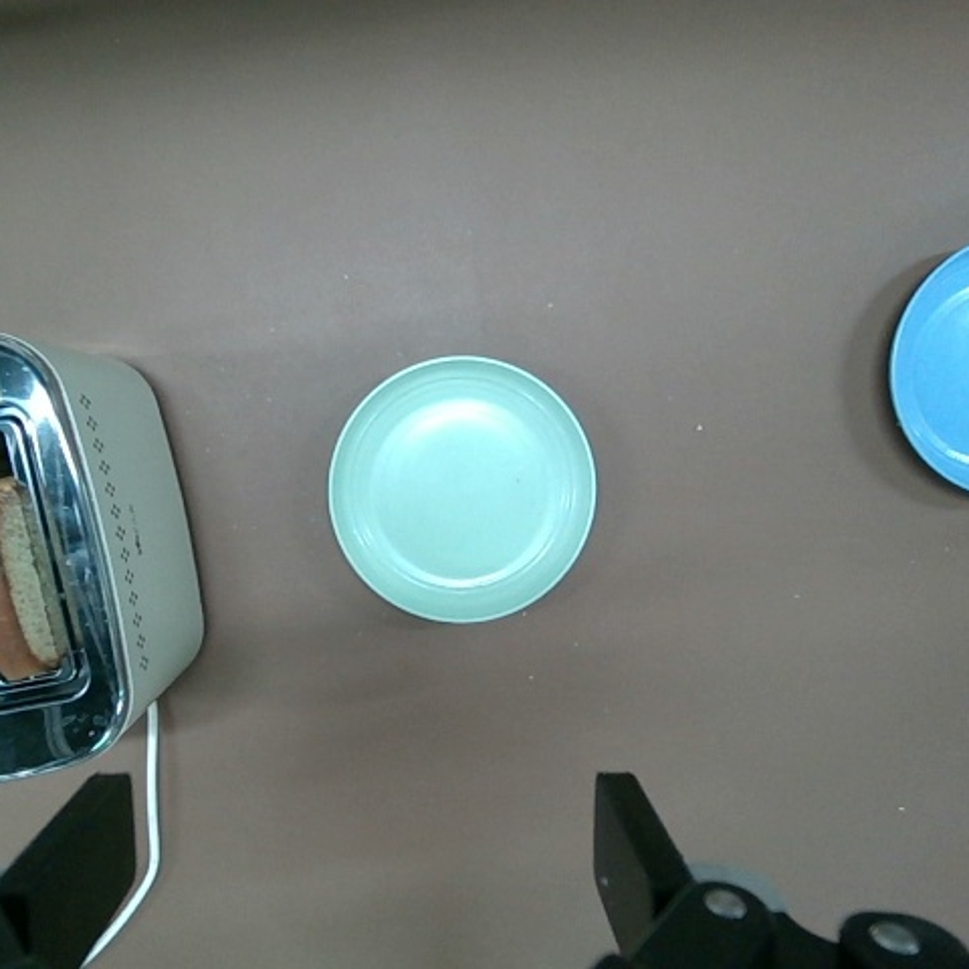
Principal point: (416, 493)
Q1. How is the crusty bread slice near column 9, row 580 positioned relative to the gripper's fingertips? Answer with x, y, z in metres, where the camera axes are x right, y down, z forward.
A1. -0.194, -0.019, 0.226

